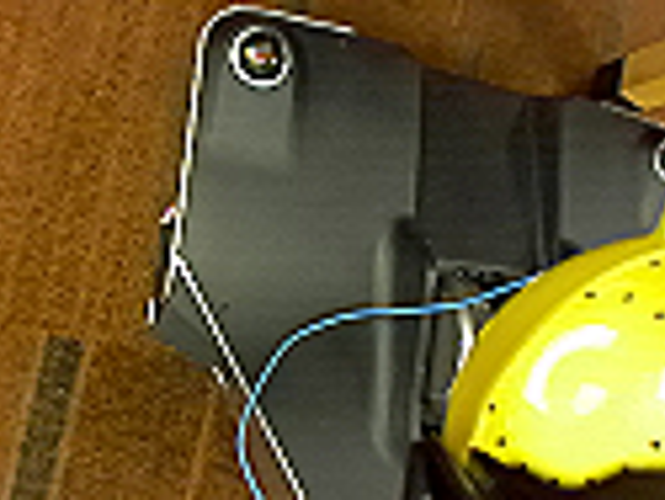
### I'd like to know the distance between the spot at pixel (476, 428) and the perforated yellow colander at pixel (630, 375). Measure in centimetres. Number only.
5

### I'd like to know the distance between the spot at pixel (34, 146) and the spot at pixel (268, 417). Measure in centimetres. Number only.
51

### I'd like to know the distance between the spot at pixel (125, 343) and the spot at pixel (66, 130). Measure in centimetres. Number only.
31

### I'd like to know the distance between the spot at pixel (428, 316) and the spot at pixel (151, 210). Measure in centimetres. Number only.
46

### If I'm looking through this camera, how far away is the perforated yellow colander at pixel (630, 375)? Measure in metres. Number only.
0.13

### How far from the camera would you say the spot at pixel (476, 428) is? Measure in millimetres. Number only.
141

